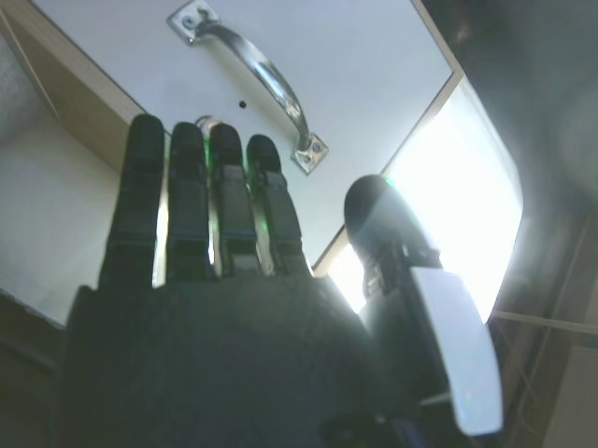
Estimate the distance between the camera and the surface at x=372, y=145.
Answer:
26.9 cm
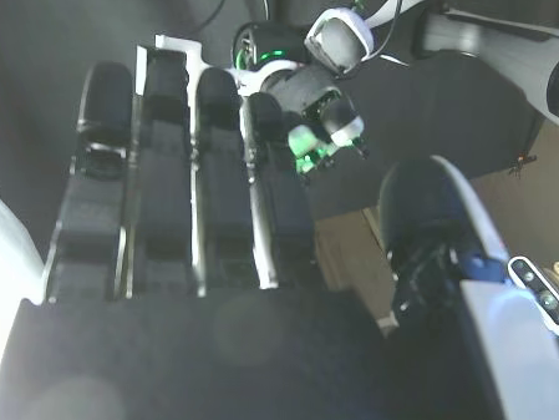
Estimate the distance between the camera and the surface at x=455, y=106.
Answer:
111.2 cm
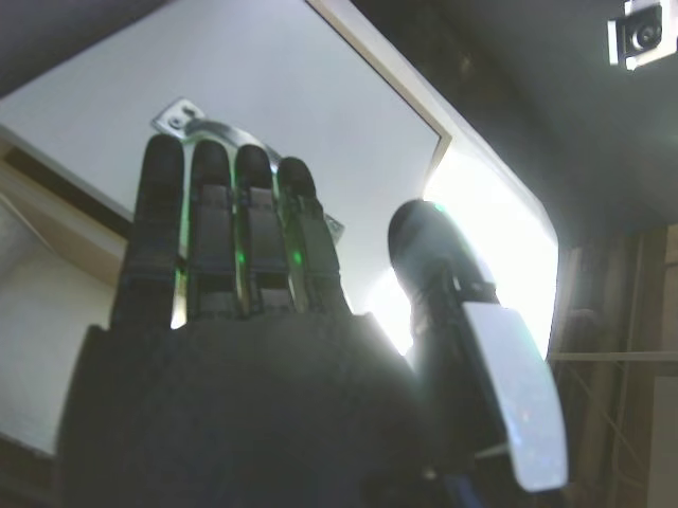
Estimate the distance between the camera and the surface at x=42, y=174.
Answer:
19.2 cm
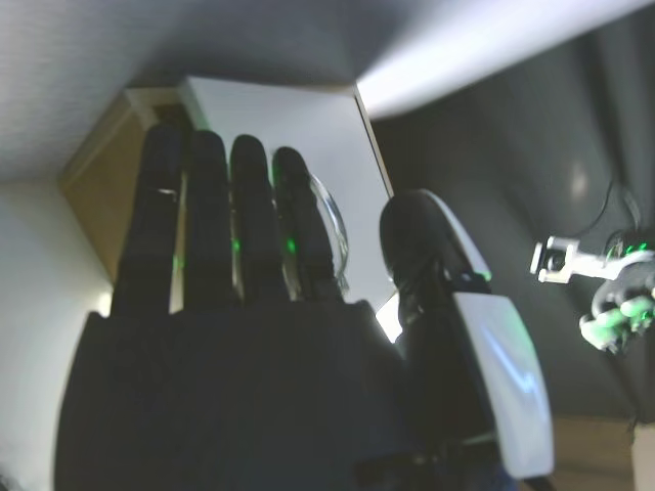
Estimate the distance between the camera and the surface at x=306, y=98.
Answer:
32.8 cm
